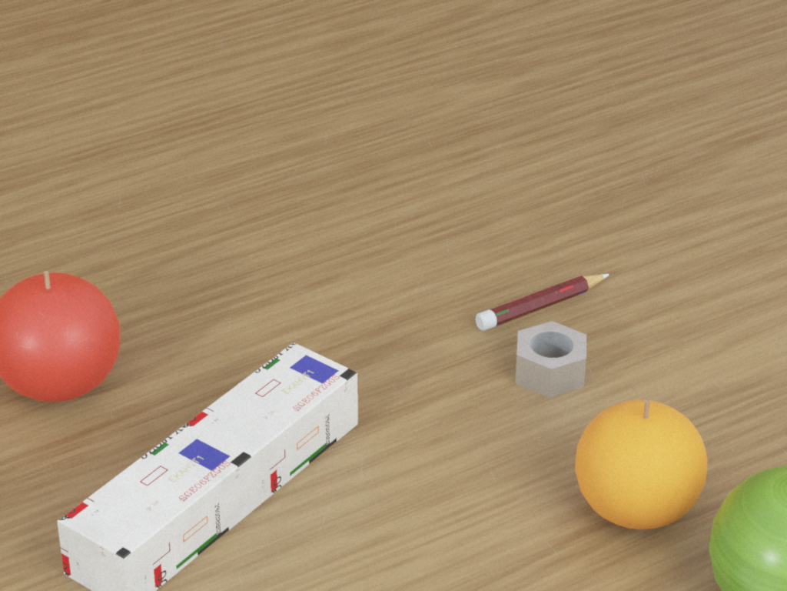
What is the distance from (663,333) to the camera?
3.797 ft

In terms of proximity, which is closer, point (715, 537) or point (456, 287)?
point (715, 537)

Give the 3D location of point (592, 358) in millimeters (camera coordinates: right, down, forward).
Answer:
(113, 36, 1137)

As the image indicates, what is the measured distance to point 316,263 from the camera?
3.981ft

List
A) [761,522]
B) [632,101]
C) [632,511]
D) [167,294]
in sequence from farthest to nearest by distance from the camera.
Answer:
[632,101] → [167,294] → [632,511] → [761,522]

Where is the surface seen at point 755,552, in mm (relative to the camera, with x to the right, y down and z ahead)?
(168, 119, 923)

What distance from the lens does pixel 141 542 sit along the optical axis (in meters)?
0.958

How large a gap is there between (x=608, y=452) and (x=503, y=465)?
0.087 meters

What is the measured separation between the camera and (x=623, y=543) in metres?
1.013

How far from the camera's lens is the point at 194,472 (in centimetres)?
100.0

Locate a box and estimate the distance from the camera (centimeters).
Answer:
(209, 474), 99.8 centimeters

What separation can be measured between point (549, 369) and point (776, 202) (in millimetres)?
255

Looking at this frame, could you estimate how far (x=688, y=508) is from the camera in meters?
1.001

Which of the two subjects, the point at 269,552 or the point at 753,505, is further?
the point at 269,552

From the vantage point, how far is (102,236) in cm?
123.6

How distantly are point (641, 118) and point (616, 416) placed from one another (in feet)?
1.316

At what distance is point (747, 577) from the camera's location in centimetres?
92.7

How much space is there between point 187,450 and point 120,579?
8.3cm
